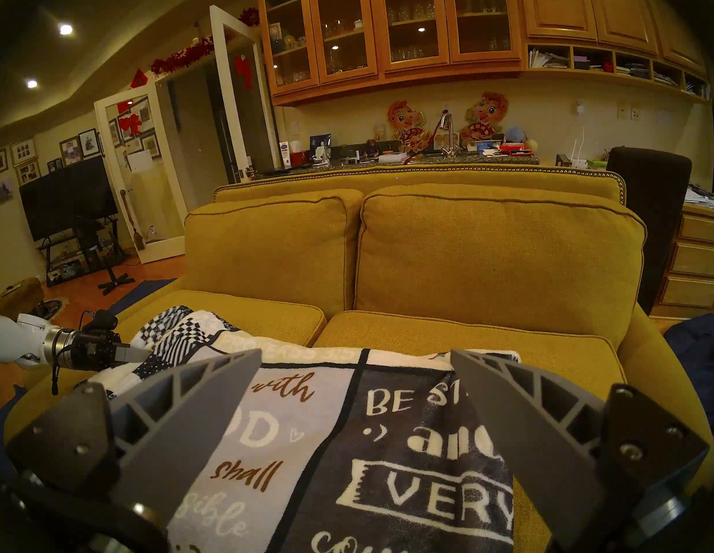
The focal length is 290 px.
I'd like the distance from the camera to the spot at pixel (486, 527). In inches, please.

6.4 inches

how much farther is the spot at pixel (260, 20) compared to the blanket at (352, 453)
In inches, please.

58.4 inches

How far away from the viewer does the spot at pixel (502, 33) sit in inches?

52.2 inches

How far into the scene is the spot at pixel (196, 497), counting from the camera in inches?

9.1 inches

